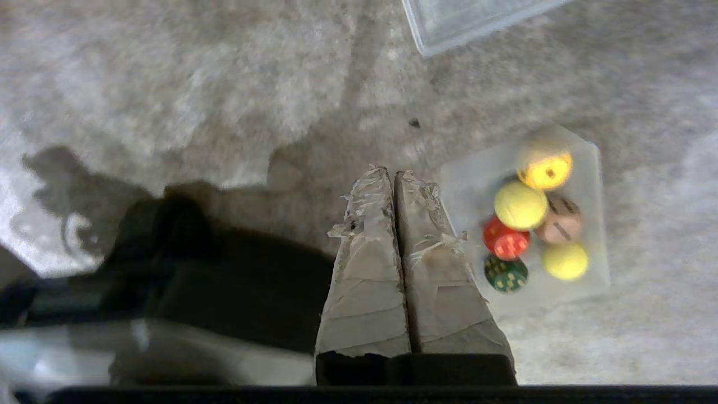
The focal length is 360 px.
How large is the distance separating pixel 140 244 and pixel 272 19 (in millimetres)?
311

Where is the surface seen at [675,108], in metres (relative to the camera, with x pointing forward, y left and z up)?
(0.438, -0.386, 0.119)

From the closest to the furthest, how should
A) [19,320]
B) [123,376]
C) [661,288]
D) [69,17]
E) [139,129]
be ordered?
[19,320]
[123,376]
[69,17]
[139,129]
[661,288]

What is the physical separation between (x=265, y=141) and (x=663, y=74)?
19.33 inches

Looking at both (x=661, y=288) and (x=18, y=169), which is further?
(x=661, y=288)

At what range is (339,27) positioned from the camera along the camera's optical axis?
40.3cm

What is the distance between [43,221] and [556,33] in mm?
786

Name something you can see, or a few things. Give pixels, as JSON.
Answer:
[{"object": "clear box", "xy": [597, 169]}]

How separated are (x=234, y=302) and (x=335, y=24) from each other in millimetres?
319

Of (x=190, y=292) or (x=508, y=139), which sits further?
(x=508, y=139)

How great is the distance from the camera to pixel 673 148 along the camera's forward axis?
1.538 feet

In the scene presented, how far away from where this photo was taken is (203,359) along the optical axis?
0.344 meters

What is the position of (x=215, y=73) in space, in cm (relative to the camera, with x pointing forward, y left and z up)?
(43.7, 17.7, 16.0)

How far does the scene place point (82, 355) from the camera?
1.119 feet

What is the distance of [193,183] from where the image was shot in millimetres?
530

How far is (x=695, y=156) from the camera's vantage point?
474 mm

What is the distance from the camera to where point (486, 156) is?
48.4 cm

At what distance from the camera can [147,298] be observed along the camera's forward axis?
0.333 metres
